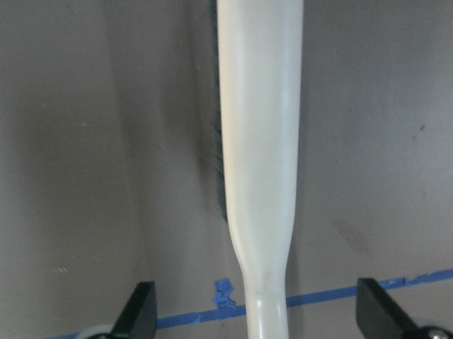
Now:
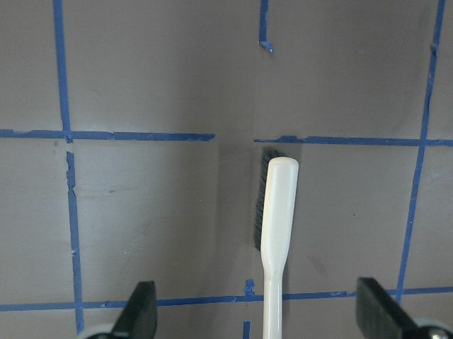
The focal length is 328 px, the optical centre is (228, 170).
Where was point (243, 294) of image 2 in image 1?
[214, 306]
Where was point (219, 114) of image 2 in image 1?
out of view
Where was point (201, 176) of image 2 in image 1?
[74, 72]
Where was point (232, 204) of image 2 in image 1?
[161, 132]
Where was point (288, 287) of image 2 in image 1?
[298, 284]
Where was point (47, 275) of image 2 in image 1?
out of view
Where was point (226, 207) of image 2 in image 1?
[149, 141]
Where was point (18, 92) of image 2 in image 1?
out of view
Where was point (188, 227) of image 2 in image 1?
[71, 191]
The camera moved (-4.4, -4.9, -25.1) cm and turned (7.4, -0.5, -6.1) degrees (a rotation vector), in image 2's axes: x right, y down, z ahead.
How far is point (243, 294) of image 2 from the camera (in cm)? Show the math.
Same point in image 1: (214, 306)
Lens distortion: small
Corrected for the turn = (214, 306) rotated by (-7.4, 0.5, 6.1) degrees = (198, 356)
Shift in y = 356 − 294 = 62 px
Pixels from centre = 356 − 170 = 186 px
Depth = (focal length × move down − pixels from centre × move ahead) / shift = (328 × (-4.9) − 186 × (-25.1)) / 62 = (-1607.2 − (-4668.6)) / 62 = 3061.4 / 62 = 49.4 cm
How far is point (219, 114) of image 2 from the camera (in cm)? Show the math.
Same point in image 1: out of view, so can't triangulate
Depth ≈ 43.0 cm
